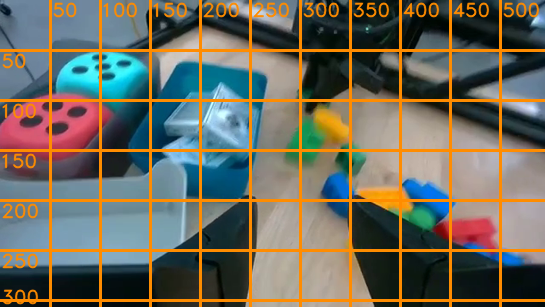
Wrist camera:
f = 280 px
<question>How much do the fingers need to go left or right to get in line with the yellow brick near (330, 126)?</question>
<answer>Right 70 mm.</answer>
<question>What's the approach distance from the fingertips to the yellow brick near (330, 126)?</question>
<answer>Approximately 292 mm.</answer>
